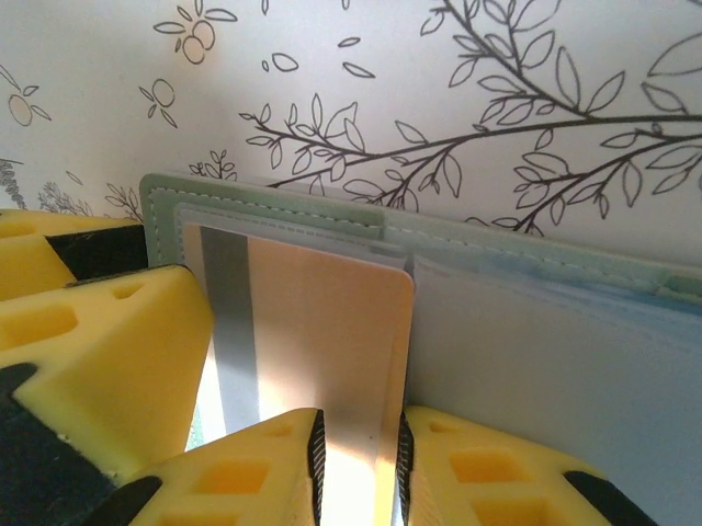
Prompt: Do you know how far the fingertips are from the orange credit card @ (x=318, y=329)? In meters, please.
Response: 0.024

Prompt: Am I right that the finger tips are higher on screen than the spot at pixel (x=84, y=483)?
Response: yes

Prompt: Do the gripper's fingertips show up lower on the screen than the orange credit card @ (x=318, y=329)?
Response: yes

